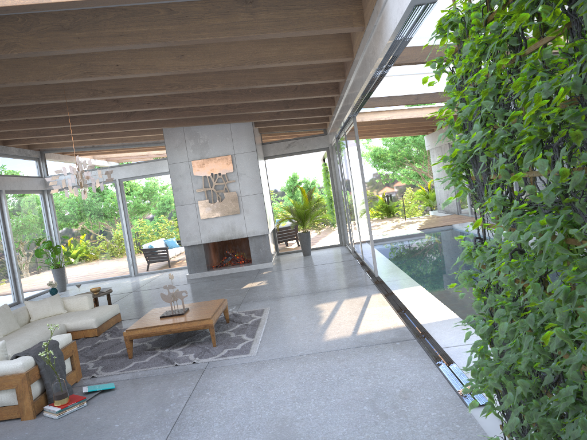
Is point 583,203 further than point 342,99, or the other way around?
point 342,99

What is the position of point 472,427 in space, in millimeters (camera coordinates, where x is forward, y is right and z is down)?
(3225, 1133, 1315)

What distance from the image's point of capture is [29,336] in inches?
256

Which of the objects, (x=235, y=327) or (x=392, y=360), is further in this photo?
(x=235, y=327)

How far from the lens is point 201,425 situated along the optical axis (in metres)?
3.84

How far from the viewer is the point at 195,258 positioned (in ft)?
38.9

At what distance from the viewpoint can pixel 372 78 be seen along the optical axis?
5.53m

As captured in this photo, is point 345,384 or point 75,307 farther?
point 75,307

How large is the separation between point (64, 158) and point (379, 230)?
9430mm

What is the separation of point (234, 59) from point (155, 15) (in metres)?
1.34

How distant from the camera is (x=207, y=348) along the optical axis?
19.0ft

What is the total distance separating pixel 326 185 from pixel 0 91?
8177 millimetres

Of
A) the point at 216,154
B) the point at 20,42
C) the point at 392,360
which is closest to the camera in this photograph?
the point at 392,360

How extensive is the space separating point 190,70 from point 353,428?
4587 mm

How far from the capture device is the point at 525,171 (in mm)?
1720

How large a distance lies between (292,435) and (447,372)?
4.69 ft

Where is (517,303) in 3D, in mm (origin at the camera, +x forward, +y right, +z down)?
(2119, 933, 350)

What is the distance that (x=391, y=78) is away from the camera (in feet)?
33.4

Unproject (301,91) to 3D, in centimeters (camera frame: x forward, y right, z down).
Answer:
(852, 14, -216)

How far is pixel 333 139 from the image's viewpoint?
39.9 ft

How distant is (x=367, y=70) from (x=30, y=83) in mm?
4161

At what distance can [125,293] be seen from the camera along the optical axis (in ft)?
36.1

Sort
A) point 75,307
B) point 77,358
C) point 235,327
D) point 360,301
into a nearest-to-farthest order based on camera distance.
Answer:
point 77,358, point 235,327, point 360,301, point 75,307
